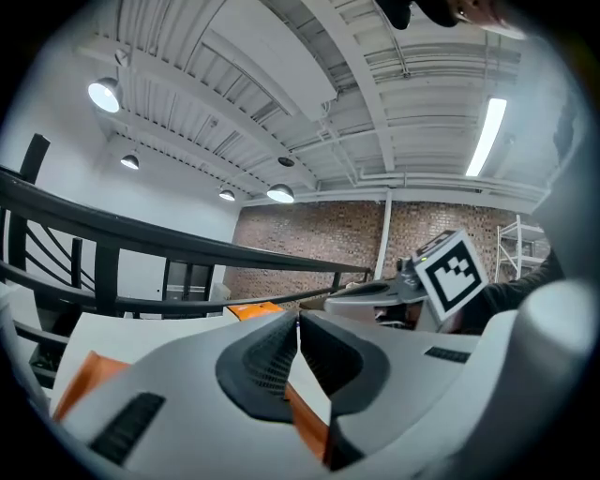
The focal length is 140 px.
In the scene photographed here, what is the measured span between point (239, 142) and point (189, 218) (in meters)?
5.86

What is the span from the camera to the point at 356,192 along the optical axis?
16.094 feet

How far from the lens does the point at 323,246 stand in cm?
549.2

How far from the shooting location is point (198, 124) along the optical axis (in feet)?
10.66

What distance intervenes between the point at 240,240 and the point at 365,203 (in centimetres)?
787.3

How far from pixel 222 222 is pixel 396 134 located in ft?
33.50

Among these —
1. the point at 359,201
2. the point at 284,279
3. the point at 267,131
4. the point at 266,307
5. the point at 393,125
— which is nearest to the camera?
the point at 266,307

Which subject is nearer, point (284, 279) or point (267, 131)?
point (267, 131)

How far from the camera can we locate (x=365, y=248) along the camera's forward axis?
179.51 inches

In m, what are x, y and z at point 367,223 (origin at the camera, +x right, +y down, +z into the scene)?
(2.274, -0.581, 4.688)

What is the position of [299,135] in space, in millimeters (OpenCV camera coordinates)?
(-78, -3112, 3638)

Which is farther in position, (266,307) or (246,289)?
(246,289)

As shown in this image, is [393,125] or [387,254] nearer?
[393,125]

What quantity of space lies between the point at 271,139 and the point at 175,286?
11107 mm

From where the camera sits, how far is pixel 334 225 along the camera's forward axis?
5.40 meters

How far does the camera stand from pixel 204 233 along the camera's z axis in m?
8.18

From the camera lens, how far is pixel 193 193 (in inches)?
277.02

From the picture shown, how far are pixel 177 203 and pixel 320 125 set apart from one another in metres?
8.36

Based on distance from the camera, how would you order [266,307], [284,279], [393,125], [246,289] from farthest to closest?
[246,289]
[284,279]
[393,125]
[266,307]

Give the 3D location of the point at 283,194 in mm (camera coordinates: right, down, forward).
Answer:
(-536, -1321, 3958)

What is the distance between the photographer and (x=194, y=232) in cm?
763.4

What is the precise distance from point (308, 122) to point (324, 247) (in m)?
4.18

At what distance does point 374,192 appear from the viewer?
453.9cm
